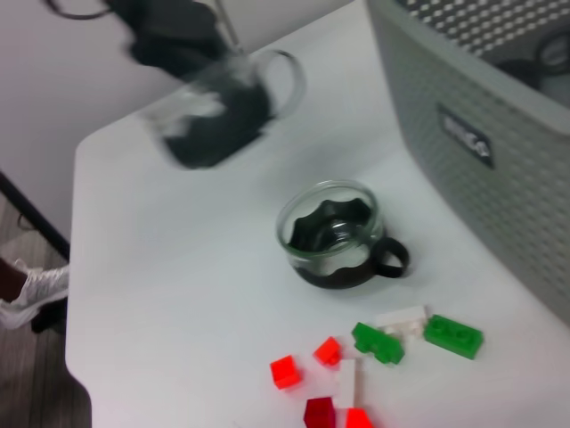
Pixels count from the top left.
Tell me how far into the scene the spot at (x=127, y=64) sits, measured from the camera. No need to be exact.

0.72 m

In three-dimensional space, how far apart are the spot at (x=512, y=404) and the spot at (x=74, y=223)? No need to be exact.

0.47 m

In this picture, how far from the camera is the spot at (x=289, y=356)? No need to be exact.

0.35 m

